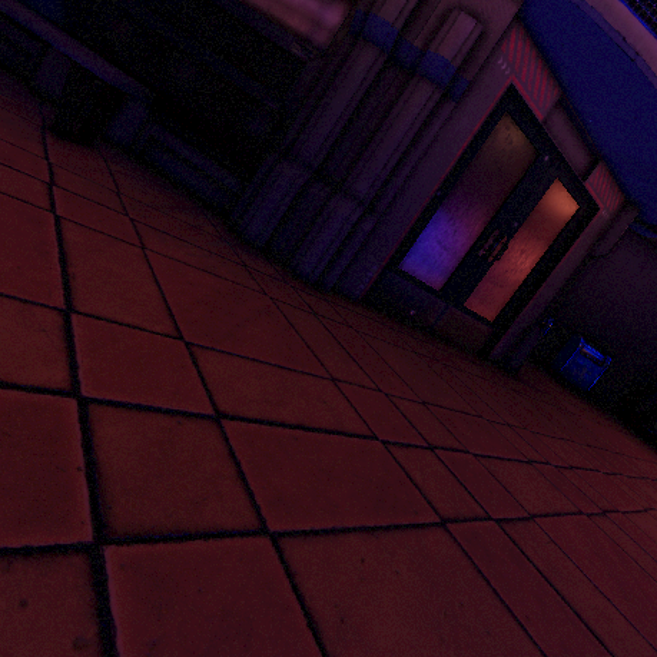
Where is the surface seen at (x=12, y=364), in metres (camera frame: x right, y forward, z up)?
(-0.83, 1.23, -0.09)

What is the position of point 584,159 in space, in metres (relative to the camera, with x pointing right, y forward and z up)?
(3.12, 5.34, 2.07)

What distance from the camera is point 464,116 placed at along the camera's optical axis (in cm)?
403

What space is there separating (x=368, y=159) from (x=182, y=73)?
220 centimetres

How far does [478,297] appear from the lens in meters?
5.93

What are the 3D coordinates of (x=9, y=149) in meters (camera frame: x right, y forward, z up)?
(-1.82, 2.54, 1.03)

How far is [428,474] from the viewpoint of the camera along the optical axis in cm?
218

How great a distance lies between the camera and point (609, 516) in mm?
3404

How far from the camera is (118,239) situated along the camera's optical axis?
2.36 meters

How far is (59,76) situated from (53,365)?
430 cm

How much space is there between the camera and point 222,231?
3914mm

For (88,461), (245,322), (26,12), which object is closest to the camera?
(88,461)

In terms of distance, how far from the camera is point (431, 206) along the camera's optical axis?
4.59m

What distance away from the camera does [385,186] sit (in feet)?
13.4

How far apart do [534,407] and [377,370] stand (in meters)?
3.39

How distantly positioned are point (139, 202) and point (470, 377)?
11.7ft

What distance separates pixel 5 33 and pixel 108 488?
5414mm

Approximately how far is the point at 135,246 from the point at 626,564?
3256mm

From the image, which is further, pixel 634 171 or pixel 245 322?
pixel 634 171

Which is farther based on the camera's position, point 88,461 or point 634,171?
point 634,171

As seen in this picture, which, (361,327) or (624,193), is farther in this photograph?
(624,193)

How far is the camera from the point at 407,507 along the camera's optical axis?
5.96 feet

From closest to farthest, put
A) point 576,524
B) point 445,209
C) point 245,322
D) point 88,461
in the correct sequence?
point 88,461 → point 245,322 → point 576,524 → point 445,209
